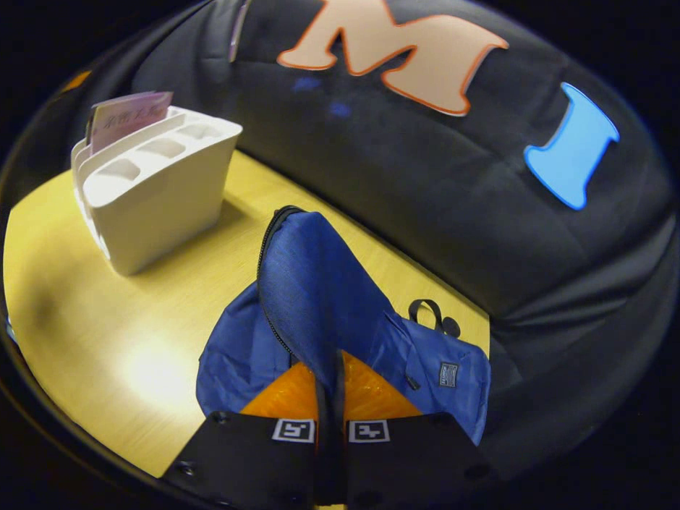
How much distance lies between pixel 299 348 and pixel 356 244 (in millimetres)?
368

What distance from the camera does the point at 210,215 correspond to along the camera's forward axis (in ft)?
1.108

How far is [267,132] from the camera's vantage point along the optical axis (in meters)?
0.448

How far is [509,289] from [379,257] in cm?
30.1

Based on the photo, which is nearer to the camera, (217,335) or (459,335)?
(217,335)

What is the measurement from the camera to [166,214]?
239 millimetres

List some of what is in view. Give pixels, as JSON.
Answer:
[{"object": "schoolbag", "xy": [315, 283]}]

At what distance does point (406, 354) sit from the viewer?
0.270 metres

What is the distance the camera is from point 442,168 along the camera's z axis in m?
0.330

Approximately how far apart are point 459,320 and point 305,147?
1.681 feet

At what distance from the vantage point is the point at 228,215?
38.9 centimetres

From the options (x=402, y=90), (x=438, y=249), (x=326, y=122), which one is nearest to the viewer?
(x=402, y=90)

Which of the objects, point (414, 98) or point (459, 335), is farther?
point (459, 335)

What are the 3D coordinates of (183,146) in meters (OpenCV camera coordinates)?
(-0.200, -0.160, 0.215)

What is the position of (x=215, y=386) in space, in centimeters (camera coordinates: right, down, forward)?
(-11.9, 14.2, 16.4)

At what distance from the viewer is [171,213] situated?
24.9 centimetres

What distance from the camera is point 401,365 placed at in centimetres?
25.4

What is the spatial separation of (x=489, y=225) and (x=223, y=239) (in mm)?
455
